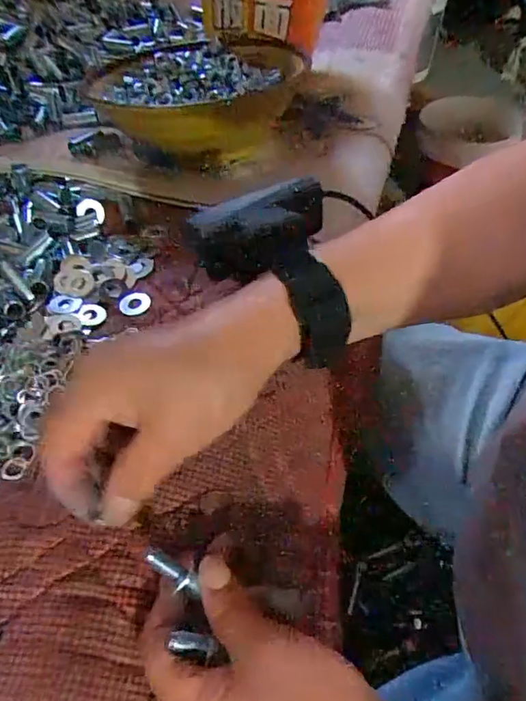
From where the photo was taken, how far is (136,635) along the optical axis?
0.244 metres

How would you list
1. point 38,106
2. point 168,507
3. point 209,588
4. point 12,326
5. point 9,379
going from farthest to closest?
point 38,106
point 12,326
point 9,379
point 168,507
point 209,588

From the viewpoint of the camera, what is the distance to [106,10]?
65.9 centimetres

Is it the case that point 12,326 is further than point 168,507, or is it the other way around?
point 12,326

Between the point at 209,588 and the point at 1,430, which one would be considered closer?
the point at 209,588

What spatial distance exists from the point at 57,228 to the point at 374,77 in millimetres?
401

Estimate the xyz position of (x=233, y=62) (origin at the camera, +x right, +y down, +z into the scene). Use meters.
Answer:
(-0.028, -0.273, 0.498)

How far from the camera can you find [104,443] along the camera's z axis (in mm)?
233

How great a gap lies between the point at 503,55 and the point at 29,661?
5.246 feet

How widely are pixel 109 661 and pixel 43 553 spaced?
64 mm

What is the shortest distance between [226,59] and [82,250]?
0.247m

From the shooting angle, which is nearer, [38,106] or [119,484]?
[119,484]

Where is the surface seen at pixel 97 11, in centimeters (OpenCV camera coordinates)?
(-20.6, -42.1, 65.4)

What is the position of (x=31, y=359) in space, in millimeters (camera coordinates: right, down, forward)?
(-146, 5, 332)

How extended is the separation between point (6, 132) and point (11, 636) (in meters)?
0.453

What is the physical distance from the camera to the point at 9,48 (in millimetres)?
540

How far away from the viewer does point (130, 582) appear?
25.9 centimetres

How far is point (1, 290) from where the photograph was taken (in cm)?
37.8

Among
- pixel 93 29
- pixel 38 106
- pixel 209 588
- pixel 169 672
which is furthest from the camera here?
pixel 93 29

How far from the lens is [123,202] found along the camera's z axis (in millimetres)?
438

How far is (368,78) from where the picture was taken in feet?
1.938

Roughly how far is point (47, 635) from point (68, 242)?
0.273 m

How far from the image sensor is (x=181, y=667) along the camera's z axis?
8.75 inches
